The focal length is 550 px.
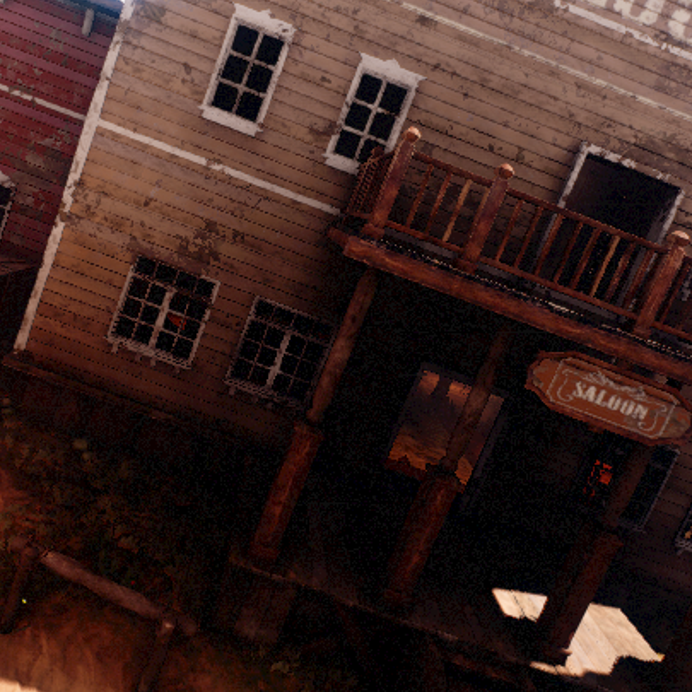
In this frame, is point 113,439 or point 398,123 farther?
point 113,439

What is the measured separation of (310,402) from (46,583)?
14.4 ft

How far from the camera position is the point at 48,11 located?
9411 mm

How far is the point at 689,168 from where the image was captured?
8.79 m

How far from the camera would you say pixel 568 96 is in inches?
325

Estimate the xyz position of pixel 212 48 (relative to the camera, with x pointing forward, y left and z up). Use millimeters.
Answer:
(7455, 1987, 4442)

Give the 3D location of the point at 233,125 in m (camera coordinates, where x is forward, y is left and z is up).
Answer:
(7.74, 1.71, 3.34)

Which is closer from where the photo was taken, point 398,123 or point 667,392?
point 667,392

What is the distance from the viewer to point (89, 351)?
847 centimetres

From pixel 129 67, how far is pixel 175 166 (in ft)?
5.27

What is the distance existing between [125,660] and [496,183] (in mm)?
6067

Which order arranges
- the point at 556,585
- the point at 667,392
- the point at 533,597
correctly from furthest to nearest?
1. the point at 533,597
2. the point at 556,585
3. the point at 667,392

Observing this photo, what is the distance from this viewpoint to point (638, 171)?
8.60 meters

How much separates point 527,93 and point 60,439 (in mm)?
9141

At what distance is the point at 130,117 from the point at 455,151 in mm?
4981

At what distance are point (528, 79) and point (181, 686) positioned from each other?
29.3 feet

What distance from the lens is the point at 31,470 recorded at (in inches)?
303

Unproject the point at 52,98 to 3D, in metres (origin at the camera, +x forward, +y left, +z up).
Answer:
(9.86, 5.94, 5.00)

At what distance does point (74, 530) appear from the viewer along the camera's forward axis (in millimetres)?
7097

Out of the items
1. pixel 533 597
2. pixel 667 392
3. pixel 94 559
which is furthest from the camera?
pixel 533 597

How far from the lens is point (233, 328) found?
8626 millimetres

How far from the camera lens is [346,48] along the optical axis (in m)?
7.70

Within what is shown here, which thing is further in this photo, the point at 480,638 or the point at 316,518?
the point at 316,518
